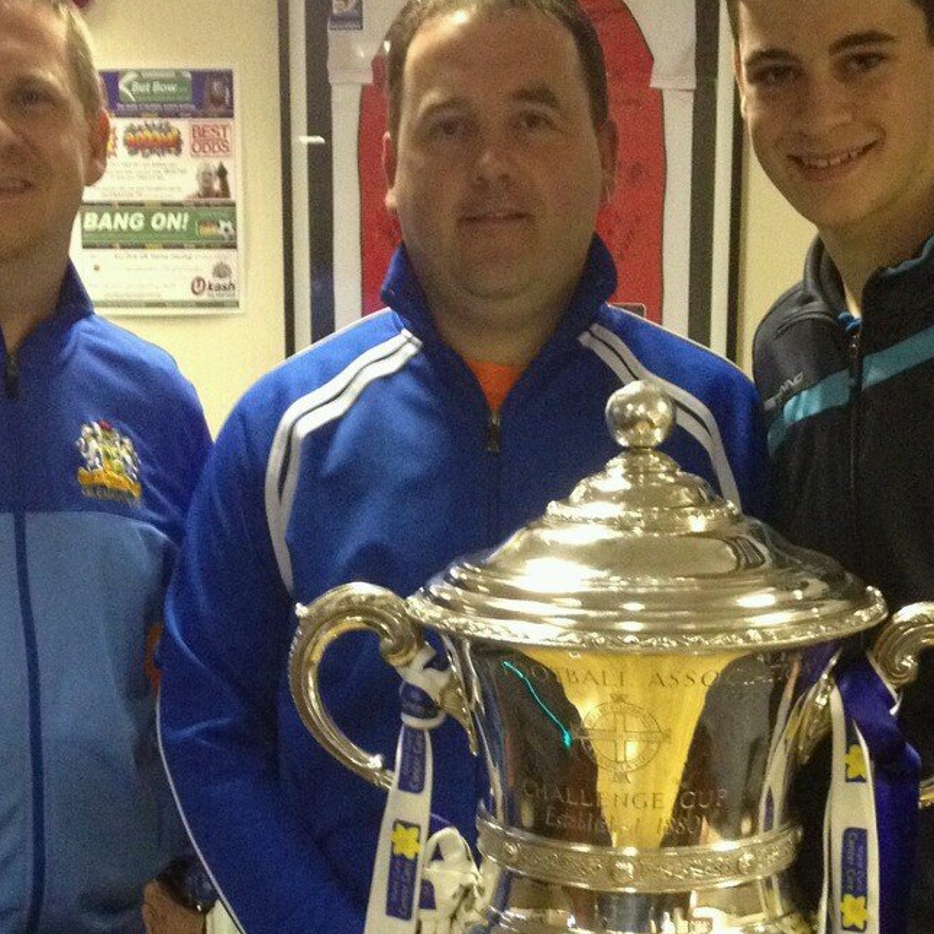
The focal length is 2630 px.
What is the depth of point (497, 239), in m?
1.950
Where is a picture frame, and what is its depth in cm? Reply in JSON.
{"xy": [633, 15], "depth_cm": 386.6}
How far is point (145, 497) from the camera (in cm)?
211.8
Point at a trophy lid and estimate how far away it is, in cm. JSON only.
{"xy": [646, 566], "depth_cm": 147.1}
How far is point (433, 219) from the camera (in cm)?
197.3
